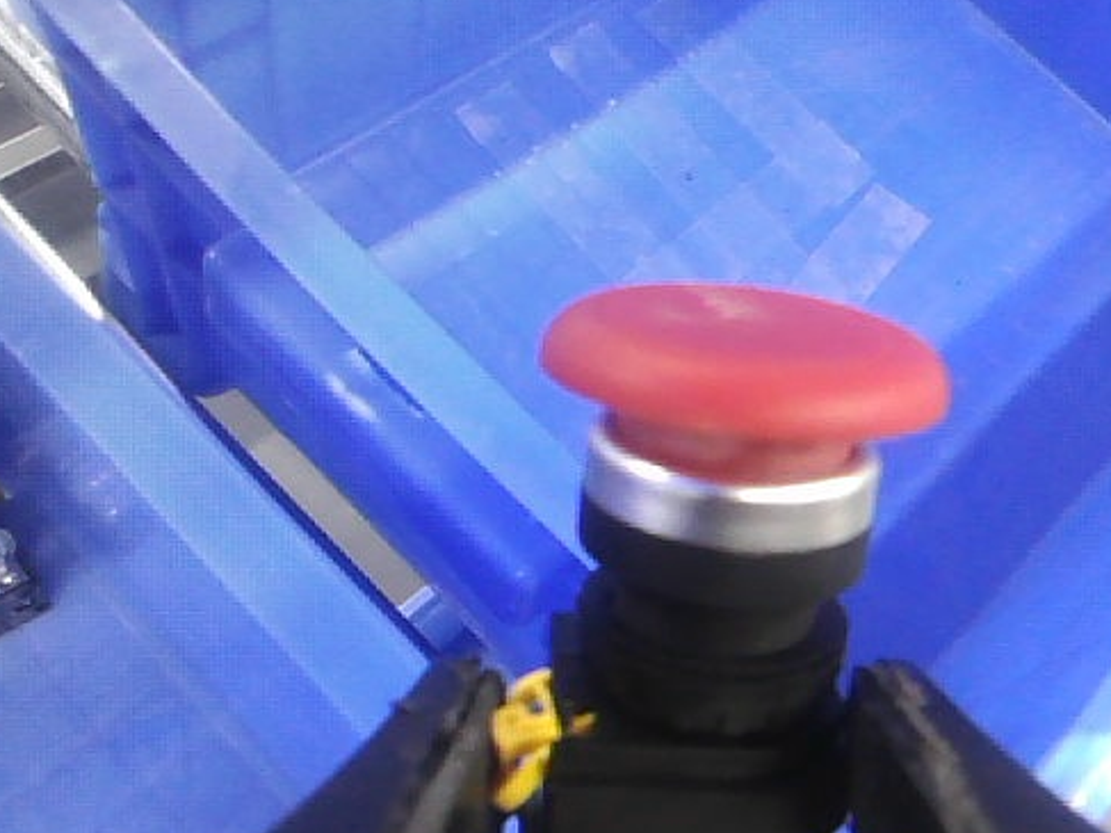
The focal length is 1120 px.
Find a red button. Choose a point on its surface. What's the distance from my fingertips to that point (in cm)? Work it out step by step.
Where the fingertips would meet: at (659, 806), depth ≈ 11.6 cm
Red button: at (724, 382), depth ≈ 9.9 cm
Ahead = object depth - fingertip depth = 9.9 - 11.6 = -1.7 cm
Right of the fingertips ≈ 0.6 cm
Down from the fingertips ≈ -4.2 cm
Straight-line distance = sqrt(ahead^2 + right^2 + down^2) = sqrt((-1.7)^2 + 0.6^2 + (-4.2)^2) = 4.6 cm
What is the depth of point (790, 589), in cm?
10.7
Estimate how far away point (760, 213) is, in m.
0.481
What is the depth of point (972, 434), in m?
0.474
